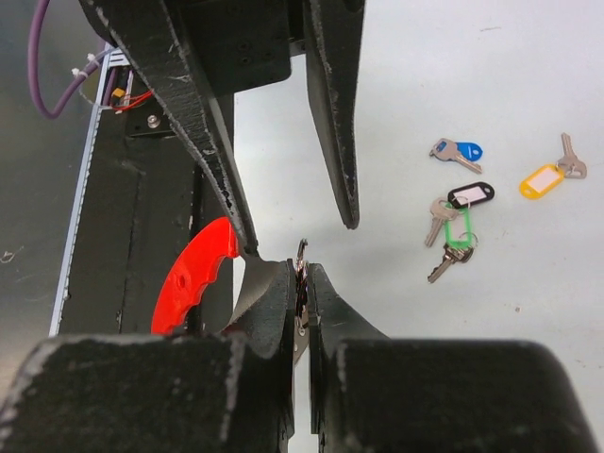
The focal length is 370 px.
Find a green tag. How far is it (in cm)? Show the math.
Location: (458, 228)
Opposite edges: (445, 231), (471, 227)
Size in the image = √((471 − 445)² + (231 − 227)²) = 26 px
Physical size ≈ 2.5 cm
Distance = focal length × physical size / size in the image = 370 × 2.5 / 26 = 35.6 cm
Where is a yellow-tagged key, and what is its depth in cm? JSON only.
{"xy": [548, 176], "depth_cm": 35.5}
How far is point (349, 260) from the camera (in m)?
0.342
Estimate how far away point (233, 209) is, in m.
0.135
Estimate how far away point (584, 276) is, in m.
0.319
